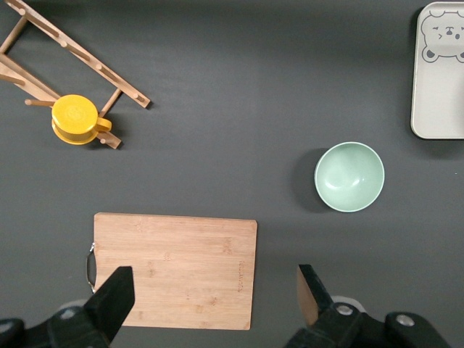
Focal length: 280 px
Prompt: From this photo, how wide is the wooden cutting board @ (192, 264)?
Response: 32.6 centimeters.

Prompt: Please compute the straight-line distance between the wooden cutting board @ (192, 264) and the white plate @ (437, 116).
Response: 59.6 centimeters.

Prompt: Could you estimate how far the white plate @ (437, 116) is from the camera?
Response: 58.0 centimeters.

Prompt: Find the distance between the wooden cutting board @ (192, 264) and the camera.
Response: 58.3 centimeters.

